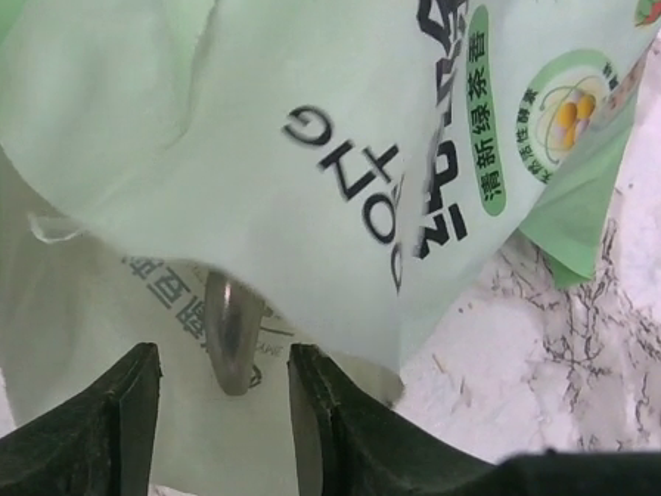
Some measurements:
Left/right offset of the bag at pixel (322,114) with respect to the end effector in cm?

Right: 1.8 centimeters.

